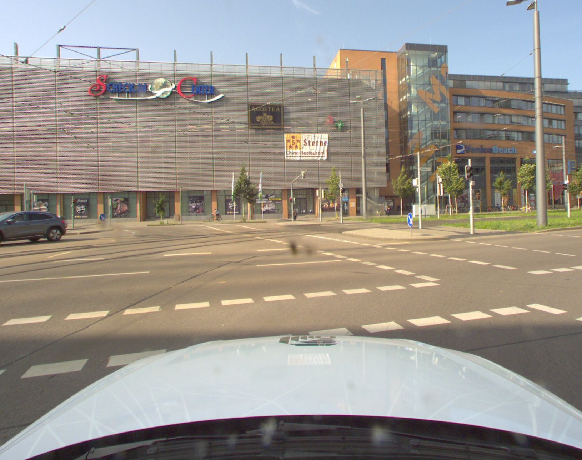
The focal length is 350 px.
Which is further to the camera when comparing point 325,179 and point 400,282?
point 325,179

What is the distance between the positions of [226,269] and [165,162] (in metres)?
46.9

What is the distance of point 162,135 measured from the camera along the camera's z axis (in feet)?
166

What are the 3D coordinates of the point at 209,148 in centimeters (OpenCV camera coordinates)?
(-1214, -1206, 5135)

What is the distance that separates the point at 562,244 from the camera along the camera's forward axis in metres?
11.5

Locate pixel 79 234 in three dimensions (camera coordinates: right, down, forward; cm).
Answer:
(-1449, 23, 2435)

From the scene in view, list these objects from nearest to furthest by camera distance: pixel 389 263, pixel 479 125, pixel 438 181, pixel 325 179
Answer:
1. pixel 389 263
2. pixel 438 181
3. pixel 325 179
4. pixel 479 125

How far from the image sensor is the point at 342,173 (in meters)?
54.4

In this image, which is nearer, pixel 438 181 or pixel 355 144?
pixel 438 181

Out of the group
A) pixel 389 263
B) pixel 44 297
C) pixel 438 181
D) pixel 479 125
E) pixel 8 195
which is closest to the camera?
pixel 44 297

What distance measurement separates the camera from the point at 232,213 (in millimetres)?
52947

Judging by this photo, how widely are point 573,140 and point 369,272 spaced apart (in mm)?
89264

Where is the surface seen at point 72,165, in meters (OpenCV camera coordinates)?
(-30.66, -9.08, 49.16)

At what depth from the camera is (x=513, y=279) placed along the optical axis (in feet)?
22.0

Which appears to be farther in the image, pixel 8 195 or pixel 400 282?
pixel 8 195

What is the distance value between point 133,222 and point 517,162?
70.4m

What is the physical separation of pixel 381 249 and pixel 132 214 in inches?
1878

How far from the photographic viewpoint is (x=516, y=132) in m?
66.0

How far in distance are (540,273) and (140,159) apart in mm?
51917

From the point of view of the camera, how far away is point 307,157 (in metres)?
53.2

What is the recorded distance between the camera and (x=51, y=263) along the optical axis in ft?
33.0

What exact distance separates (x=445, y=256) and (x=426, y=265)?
1697mm

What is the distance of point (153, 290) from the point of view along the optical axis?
20.9ft
